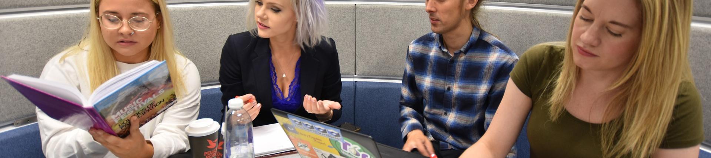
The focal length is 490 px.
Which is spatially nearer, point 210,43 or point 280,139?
point 280,139

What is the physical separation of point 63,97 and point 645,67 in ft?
4.22

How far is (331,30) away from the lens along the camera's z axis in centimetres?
261

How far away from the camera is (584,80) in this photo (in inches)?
52.4

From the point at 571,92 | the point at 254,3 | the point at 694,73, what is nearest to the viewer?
the point at 571,92

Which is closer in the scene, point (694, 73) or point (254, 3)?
point (694, 73)

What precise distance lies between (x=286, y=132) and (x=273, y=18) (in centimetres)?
85

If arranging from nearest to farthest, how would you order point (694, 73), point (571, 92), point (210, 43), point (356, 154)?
point (356, 154)
point (571, 92)
point (694, 73)
point (210, 43)

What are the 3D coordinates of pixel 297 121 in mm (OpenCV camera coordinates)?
(-128, 94, 1073)

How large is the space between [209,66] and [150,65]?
142cm

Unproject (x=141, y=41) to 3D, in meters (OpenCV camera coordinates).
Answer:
(-0.72, -0.13, 1.64)

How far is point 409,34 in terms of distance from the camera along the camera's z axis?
2.55 meters

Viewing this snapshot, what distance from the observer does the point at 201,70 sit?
8.21ft

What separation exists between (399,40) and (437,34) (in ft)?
2.06

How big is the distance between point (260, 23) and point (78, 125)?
86 cm

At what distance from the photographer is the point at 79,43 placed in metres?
1.80

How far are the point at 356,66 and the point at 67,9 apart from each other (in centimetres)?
140

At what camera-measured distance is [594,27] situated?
3.73 ft

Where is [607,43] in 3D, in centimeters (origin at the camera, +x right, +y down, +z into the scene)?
(58, -8, 113)

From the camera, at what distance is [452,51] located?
6.35 ft

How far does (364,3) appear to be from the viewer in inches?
102

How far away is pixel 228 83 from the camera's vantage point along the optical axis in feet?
6.70

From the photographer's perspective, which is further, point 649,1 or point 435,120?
point 435,120
